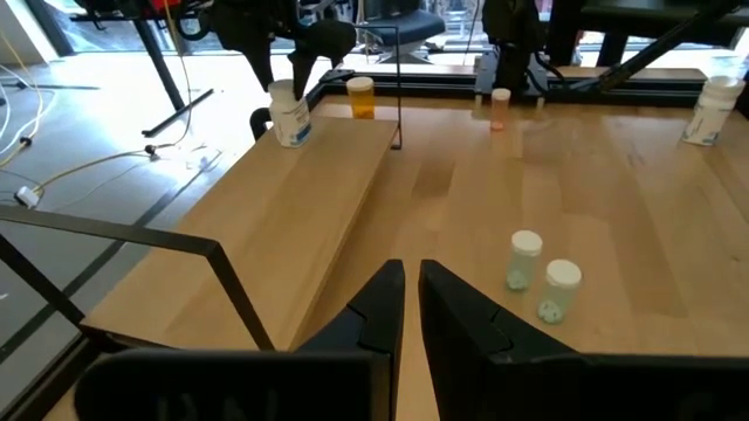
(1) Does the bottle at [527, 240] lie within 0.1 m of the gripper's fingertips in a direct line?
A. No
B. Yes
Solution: A
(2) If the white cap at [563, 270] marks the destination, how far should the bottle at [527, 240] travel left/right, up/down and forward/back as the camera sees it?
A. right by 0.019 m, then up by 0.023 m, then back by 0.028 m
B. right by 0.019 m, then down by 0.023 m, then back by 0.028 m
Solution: B
